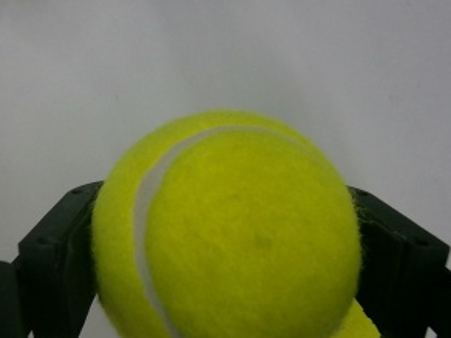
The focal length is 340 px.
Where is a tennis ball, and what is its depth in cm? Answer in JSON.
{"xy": [227, 246], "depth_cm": 6.4}
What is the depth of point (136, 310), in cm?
6.6
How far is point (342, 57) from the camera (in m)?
0.199
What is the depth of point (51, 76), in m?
0.176
